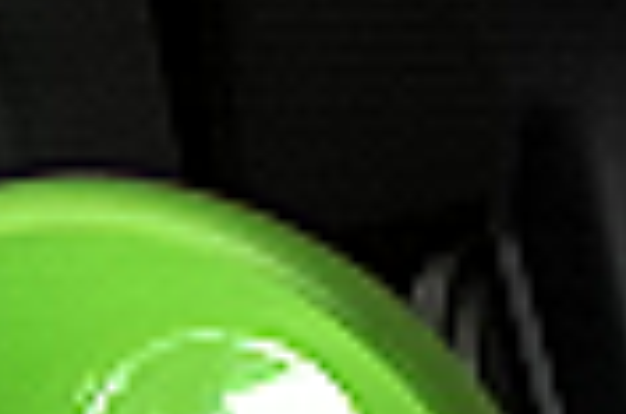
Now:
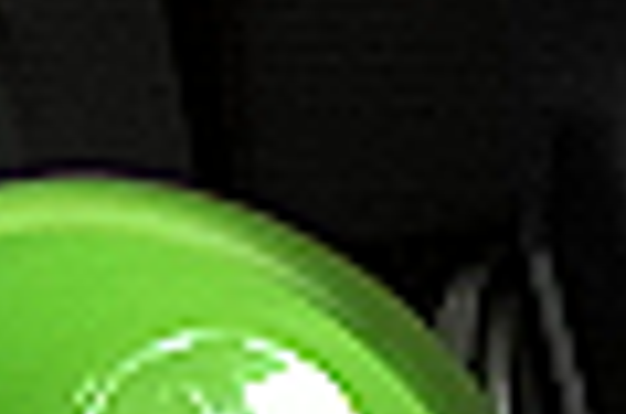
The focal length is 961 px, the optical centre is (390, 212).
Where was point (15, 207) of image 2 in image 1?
moved
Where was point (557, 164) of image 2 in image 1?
[527, 155]
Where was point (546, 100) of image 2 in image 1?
[516, 94]
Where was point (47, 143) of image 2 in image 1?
[38, 139]
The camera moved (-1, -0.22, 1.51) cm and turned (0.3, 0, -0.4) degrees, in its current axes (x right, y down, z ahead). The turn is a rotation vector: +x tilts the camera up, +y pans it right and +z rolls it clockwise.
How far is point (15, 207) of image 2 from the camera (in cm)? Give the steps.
Match in image 1: it moved, so can't triangulate
Depth by eye ≈ 13.6 cm
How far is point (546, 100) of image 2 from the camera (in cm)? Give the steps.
Match in image 1: (516, 94)
Lens distortion: small
Corrected for the turn = (516, 94) rotated by (-0.3, 0, 0.4) degrees = (517, 100)
Disparity in x = 517 − 546 = -29 px
Pixels from centre = 517 − 390 = 127 px
Depth = (focal length × move right − pixels from centre × move ahead) ÷ disparity = (961 × (-1) − 127 × 1.51) ÷ (-29) = (-961 − 191.77) ÷ (-29) = -1152.77 ÷ (-29) = 39.8 cm
